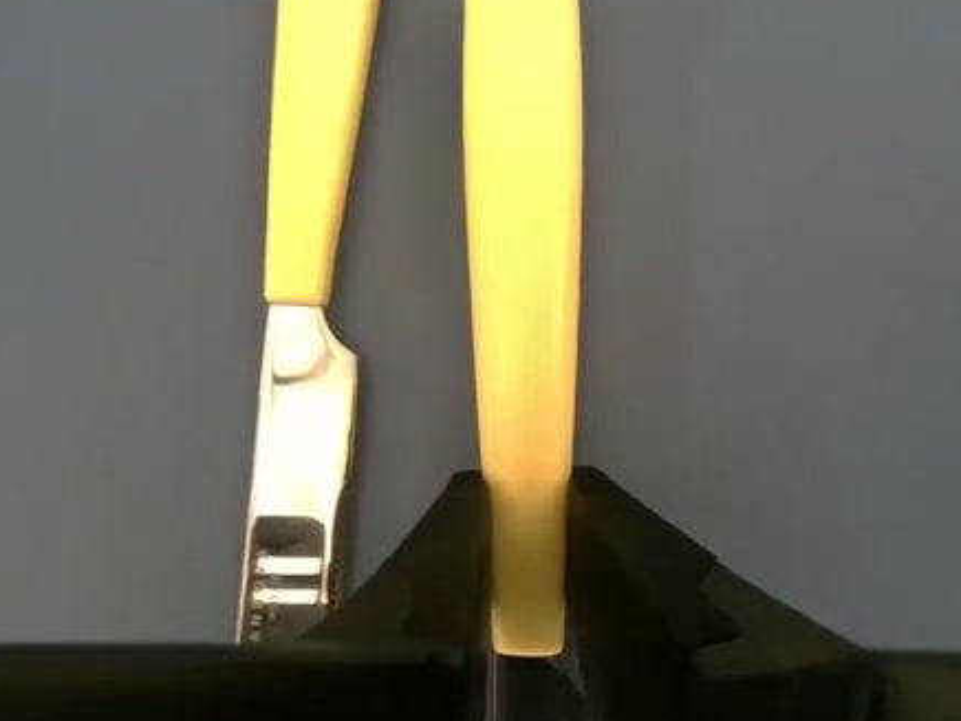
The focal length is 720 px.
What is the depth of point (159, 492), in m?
0.11
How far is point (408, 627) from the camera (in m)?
0.06
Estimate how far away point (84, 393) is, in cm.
11.7
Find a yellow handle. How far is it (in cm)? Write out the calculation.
Pixel: (516, 117)
Edges: (472, 314), (576, 314)
Apparent size = 576 - 472 = 104 px
True size: about 1.4 cm
Distance from the camera = focal length * true size / apparent size = 720 * 1.4 / 104 = 9.7 cm
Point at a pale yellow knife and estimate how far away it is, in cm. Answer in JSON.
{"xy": [296, 556], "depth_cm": 10.5}
